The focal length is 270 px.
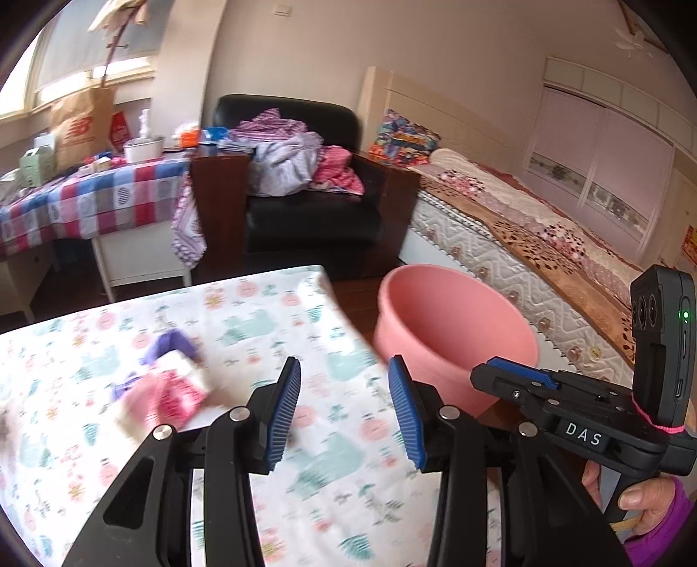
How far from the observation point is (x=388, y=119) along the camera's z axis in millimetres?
1349

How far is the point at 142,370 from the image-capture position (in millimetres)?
168

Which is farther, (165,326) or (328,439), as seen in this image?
(165,326)

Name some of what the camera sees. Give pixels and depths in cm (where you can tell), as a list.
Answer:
- white floral-print cloth [270, 331]: 27.6 cm
- purple scrap [172, 344]
- round pink plastic bucket [453, 336]: 43.4 cm

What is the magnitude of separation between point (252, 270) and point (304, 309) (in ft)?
2.351

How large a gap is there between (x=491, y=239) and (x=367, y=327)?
58.0 centimetres

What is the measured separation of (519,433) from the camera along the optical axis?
0.062m

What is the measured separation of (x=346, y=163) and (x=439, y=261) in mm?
614

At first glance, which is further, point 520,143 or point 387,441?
point 520,143

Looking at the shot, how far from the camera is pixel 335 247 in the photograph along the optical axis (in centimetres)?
107.5

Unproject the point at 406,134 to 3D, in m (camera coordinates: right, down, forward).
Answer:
(0.354, -0.965, 1.363)

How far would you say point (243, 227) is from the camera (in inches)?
33.05

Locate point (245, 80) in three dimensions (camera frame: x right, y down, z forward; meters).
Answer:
(-0.542, -1.160, 1.014)

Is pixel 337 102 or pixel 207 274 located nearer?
pixel 207 274

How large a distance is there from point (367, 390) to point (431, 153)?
1587 mm

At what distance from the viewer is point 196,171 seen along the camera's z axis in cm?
66.0

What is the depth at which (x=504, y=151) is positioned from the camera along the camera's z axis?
6.706 ft

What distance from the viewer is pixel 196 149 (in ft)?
2.681
